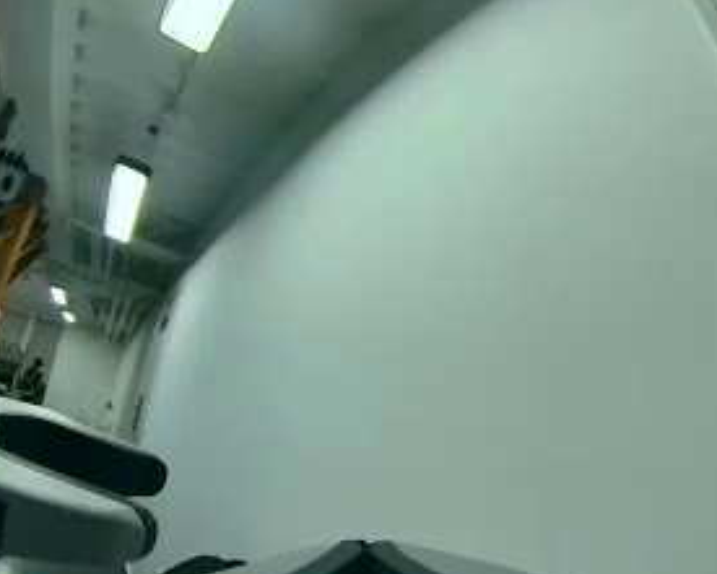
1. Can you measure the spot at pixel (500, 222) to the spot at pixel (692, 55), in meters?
0.34
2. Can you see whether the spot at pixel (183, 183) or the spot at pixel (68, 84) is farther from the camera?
spot at pixel (183, 183)
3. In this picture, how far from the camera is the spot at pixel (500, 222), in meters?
0.54
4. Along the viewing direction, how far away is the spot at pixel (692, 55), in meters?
0.37
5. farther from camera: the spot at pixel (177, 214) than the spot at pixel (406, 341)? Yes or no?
yes
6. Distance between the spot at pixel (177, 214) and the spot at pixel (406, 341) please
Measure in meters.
2.88
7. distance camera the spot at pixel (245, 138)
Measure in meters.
2.08
